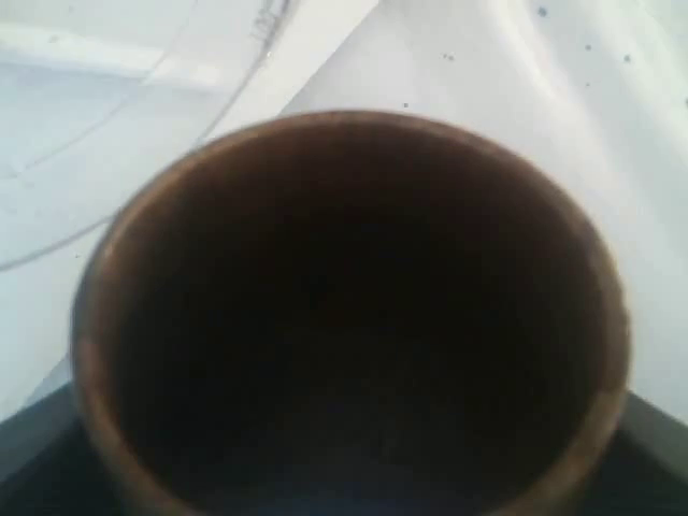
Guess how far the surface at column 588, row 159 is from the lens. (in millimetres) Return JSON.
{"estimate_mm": 519}
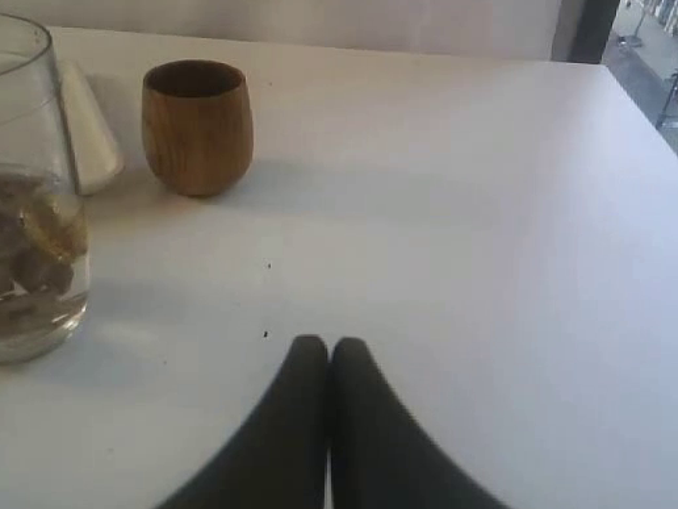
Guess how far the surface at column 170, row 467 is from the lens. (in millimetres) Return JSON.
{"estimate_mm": 289}
